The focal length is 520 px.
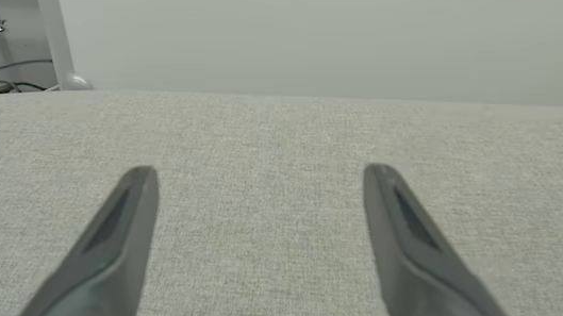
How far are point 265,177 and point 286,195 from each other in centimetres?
2.1

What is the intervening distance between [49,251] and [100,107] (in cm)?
15.9

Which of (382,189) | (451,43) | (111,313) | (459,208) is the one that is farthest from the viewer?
(451,43)

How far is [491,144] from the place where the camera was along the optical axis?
0.341 metres

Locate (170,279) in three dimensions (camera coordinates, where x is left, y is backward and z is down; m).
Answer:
(0.051, -0.237, 0.056)

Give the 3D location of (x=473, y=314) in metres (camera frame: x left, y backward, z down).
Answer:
(-0.026, -0.073, 0.021)

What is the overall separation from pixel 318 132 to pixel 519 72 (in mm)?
367

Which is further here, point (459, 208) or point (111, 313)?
point (459, 208)

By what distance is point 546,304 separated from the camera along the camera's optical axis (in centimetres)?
23.1

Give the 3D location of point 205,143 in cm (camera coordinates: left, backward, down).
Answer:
(4.8, -33.3, -1.0)

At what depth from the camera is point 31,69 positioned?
1270 millimetres

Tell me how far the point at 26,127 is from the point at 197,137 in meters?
0.129

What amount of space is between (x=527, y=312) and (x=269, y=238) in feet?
0.379

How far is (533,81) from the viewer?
613 millimetres

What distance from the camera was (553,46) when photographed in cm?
58.9

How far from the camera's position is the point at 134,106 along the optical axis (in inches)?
15.21

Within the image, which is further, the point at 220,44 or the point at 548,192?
the point at 220,44

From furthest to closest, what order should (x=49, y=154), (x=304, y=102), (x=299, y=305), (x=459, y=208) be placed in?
(x=304, y=102), (x=49, y=154), (x=459, y=208), (x=299, y=305)

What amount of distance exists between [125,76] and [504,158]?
0.495 m

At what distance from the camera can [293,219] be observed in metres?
0.271

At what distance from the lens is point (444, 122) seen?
36.6 centimetres

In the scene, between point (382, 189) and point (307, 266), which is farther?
point (307, 266)

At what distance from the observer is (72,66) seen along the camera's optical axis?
673 mm
